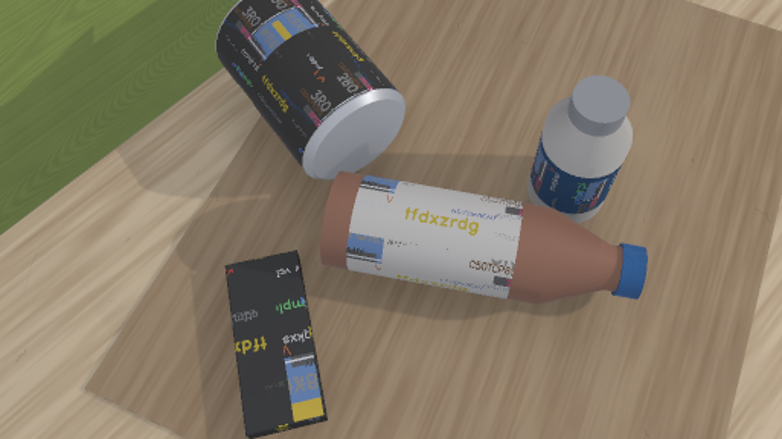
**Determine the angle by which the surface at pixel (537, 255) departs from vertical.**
65 deg

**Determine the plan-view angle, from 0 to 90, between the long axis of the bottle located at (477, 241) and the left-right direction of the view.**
12 deg

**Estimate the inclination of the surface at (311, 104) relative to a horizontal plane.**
29 deg

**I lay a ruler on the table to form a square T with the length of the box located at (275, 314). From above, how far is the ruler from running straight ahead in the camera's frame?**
78 deg

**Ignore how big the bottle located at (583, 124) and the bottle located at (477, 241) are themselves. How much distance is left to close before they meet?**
0.010m

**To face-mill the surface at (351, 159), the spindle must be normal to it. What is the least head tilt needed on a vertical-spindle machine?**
90 deg

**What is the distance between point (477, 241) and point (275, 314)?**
0.122m

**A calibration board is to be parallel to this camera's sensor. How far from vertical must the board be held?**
65 deg

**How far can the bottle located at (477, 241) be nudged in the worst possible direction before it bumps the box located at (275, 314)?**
0.015m

